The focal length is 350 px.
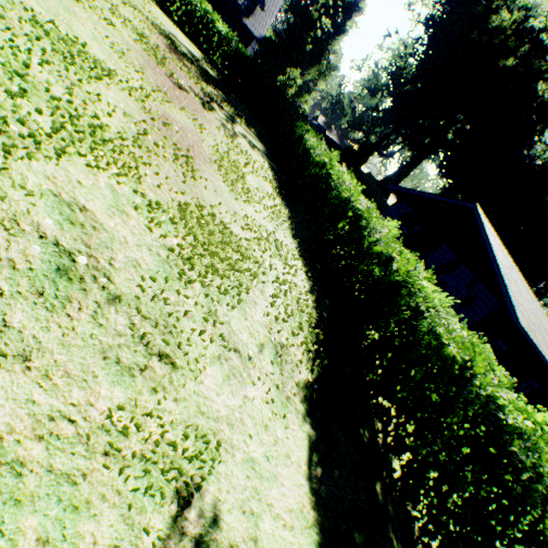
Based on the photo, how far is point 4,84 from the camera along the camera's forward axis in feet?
15.6

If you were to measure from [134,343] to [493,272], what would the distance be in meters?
15.8

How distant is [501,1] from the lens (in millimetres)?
40482

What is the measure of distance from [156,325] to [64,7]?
32.6 feet

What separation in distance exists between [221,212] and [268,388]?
3891 mm

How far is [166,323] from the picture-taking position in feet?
15.3

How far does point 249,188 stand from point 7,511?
9.45 meters

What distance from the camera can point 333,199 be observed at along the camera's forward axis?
42.6ft

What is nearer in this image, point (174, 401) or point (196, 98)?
point (174, 401)

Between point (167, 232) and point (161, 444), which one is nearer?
point (161, 444)

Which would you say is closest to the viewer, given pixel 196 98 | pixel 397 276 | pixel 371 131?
pixel 397 276

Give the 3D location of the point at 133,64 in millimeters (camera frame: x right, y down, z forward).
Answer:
(-4274, -6313, 10810)

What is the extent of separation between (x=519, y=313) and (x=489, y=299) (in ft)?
4.18

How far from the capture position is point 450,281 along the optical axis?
16.5 meters

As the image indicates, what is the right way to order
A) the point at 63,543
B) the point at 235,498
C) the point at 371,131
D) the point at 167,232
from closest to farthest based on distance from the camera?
the point at 63,543, the point at 235,498, the point at 167,232, the point at 371,131

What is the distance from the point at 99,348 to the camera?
3.94 meters

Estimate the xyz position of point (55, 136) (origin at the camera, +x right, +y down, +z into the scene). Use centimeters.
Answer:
(-305, -191, 493)

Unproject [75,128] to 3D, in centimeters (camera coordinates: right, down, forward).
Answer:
(-298, -216, 530)

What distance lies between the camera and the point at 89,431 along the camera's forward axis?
3.43m

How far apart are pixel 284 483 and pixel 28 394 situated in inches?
143

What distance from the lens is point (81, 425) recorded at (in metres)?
3.45

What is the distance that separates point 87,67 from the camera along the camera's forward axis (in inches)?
300

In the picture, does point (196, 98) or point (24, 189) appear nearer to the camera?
point (24, 189)
